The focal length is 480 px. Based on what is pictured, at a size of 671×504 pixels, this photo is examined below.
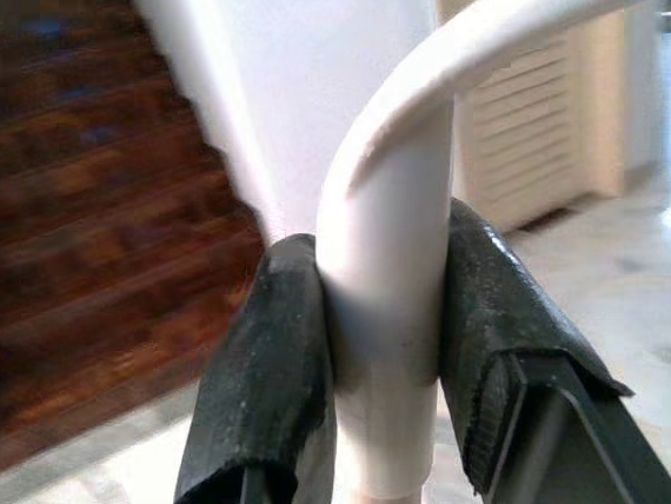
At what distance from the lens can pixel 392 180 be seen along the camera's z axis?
0.063 metres

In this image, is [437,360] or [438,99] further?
[437,360]

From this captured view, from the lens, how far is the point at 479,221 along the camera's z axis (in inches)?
3.26

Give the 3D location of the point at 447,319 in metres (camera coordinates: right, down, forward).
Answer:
(0.017, 0.010, 0.072)

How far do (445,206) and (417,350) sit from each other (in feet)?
0.080

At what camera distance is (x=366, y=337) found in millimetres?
76

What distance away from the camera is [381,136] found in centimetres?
6.0

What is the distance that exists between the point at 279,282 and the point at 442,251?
2.5 cm

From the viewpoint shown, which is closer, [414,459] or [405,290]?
[405,290]

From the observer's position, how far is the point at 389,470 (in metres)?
0.097

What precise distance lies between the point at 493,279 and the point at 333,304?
0.079 ft

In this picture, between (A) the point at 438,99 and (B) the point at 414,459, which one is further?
(B) the point at 414,459

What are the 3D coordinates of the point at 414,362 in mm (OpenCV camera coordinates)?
(13, 18, 79)

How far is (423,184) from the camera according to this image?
0.064m

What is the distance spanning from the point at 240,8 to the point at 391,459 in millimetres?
968

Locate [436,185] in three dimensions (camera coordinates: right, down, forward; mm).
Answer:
(14, -9, 65)

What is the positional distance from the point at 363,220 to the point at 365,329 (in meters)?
0.019

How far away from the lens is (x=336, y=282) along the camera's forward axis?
73 millimetres

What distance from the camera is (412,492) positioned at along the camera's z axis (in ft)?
0.344

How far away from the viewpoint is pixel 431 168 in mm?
63

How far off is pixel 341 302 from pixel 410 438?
0.121 feet
